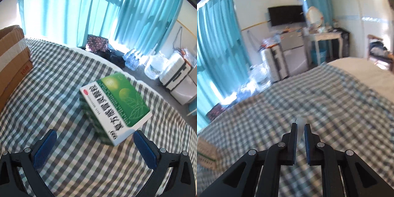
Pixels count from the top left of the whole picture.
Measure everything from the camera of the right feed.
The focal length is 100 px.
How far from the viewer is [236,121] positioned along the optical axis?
24.9 cm

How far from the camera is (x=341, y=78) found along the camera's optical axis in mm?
271

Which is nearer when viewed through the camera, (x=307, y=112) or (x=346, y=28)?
(x=307, y=112)

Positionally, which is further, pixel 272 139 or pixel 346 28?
pixel 346 28

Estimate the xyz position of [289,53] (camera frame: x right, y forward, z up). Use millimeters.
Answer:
(-98, 1342, 697)

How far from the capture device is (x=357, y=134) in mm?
150

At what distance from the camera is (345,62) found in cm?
38.2

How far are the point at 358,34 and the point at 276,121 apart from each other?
222.1cm

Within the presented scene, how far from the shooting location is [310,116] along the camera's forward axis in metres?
0.203

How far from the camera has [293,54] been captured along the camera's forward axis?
1381 millimetres

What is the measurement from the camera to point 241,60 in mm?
1484

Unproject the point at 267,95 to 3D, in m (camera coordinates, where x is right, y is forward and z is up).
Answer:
(-0.090, 0.293, 0.009)

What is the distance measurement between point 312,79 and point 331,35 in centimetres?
156.6

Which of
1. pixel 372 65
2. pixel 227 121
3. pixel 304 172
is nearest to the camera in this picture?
pixel 304 172

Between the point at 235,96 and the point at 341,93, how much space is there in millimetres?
1797

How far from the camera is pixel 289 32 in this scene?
116.9 centimetres

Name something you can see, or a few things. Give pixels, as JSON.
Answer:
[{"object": "wall TV", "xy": [287, 15]}]

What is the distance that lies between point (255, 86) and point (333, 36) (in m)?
1.594
